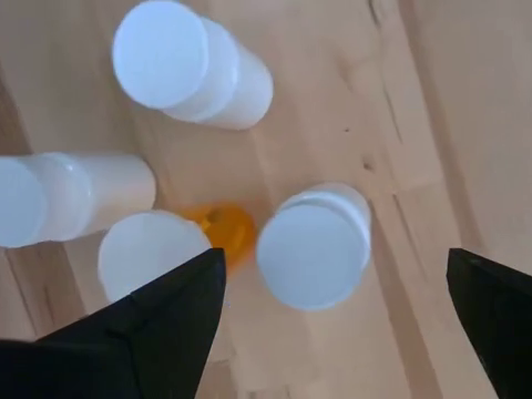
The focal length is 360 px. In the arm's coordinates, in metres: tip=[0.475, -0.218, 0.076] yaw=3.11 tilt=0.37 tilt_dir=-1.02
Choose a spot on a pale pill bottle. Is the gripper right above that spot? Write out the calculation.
Pale pill bottle: at (51, 195)
Where the gripper would land: (343, 258)
Error right in the picture ≈ -0.112 m
Error up in the picture ≈ 0.017 m
Picture right, in the arm's axes = (cos(yaw), sin(yaw)) = (cos(3.11), sin(3.11)) = (-1.000, 0.032)
Picture up, in the arm's axes = (-sin(yaw), cos(yaw)) = (-0.032, -1.000)
Move = error right * picture right + error up * picture up = -0.112 * (-1.000, 0.032) + 0.017 * (-0.032, -1.000) = (0.111, -0.021) m
Goal = tip + move = (0.475, -0.218) + (0.111, -0.021) = (0.586, -0.239) m
Length of the move = sqrt(0.111^2 + (-0.021)^2) = 0.113 m
Lined up (within 0.02 m)? 0.113 >= 0.02, so no
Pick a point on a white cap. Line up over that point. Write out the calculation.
White cap: at (152, 242)
Where the gripper would land: (343, 258)
Error right in the picture ≈ -0.070 m
Error up in the picture ≈ 0.002 m
Picture right, in the arm's axes = (cos(yaw), sin(yaw)) = (cos(3.11), sin(3.11)) = (-1.000, 0.032)
Picture up, in the arm's axes = (-sin(yaw), cos(yaw)) = (-0.032, -1.000)
Move = error right * picture right + error up * picture up = -0.070 * (-1.000, 0.032) + 0.002 * (-0.032, -1.000) = (0.070, -0.004) m
Goal = tip + move = (0.475, -0.218) + (0.070, -0.004) = (0.545, -0.222) m
Length of the move = sqrt(0.070^2 + (-0.004)^2) = 0.070 m
Lined up before the move (within 0.02 m)? 0.070 >= 0.02, so no
